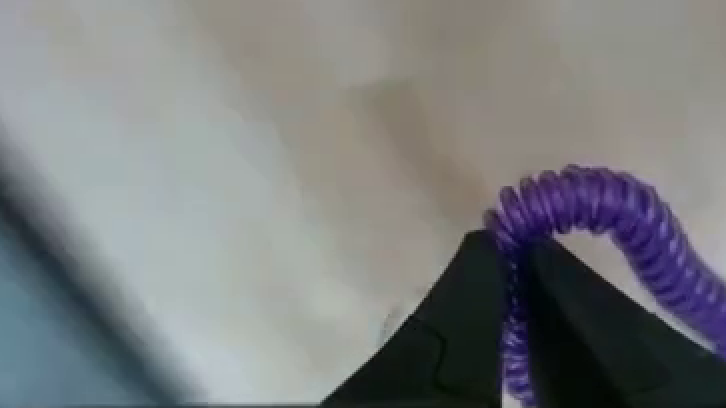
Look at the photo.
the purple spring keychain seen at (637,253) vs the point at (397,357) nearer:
the point at (397,357)
